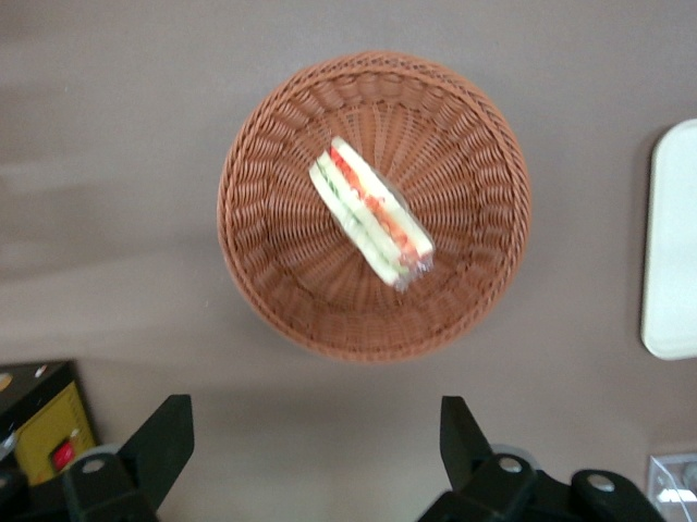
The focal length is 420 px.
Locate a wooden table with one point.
No wooden table in view, so I can't say.

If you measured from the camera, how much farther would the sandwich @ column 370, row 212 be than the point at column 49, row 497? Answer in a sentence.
From the viewpoint, the sandwich @ column 370, row 212 is farther than the point at column 49, row 497 by approximately 25.2 cm.

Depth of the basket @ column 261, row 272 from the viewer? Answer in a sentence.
Looking through the camera, the basket @ column 261, row 272 is about 42.9 cm away.

